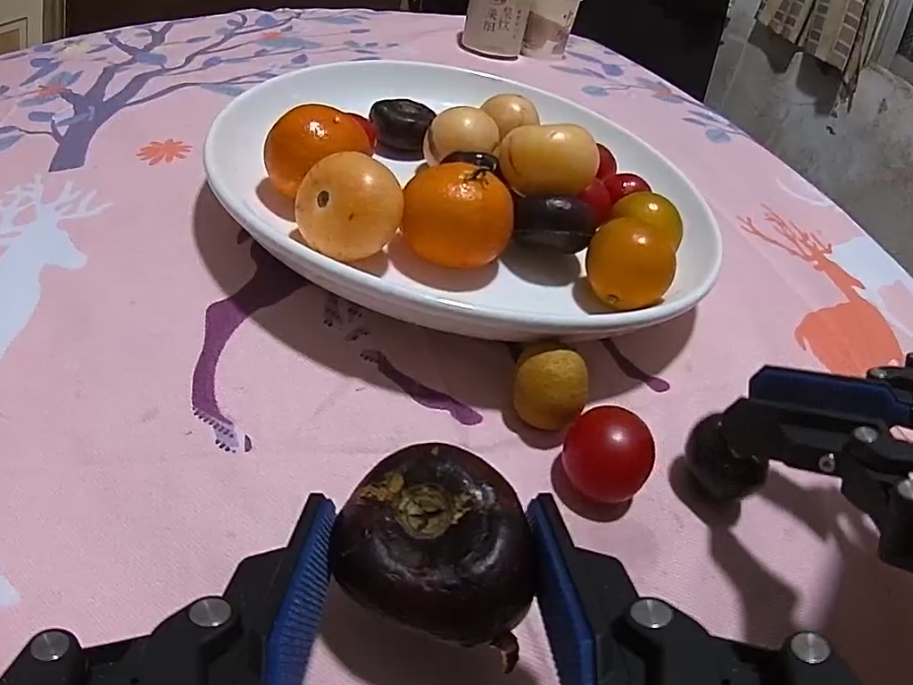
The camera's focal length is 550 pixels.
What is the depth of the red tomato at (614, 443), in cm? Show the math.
True size: about 2.9 cm
Endpoints: (581, 494), (634, 414)
Size in the image = sqrt((634 - 581)^2 + (494 - 414)^2) = 96 px
Distance = focal length * true size / size in the image = 550 * 2.9 / 96 = 16.6 cm
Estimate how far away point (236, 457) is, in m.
0.157
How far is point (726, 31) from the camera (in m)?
1.393
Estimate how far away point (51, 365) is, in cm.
16.4
